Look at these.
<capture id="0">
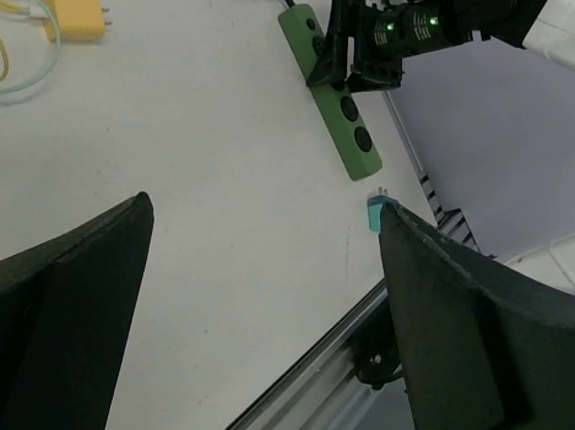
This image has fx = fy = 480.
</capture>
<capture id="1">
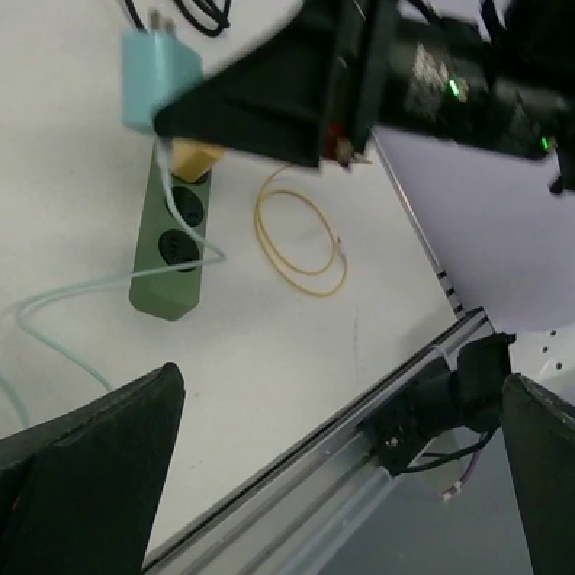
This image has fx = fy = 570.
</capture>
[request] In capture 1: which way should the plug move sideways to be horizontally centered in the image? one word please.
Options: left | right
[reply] right
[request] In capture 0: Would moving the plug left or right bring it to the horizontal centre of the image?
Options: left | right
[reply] right
